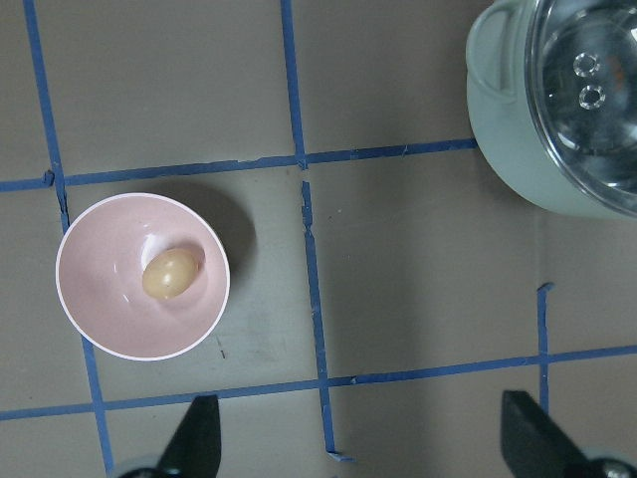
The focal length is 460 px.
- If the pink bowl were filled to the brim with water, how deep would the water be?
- 0.058 m.
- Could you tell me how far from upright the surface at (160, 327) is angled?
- 30 deg.
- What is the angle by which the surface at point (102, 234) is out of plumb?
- 28 deg.
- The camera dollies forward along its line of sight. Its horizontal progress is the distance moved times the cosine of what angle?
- 81 deg.
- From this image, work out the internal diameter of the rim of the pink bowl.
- 0.142 m.
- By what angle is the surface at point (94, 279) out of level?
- 66 deg.
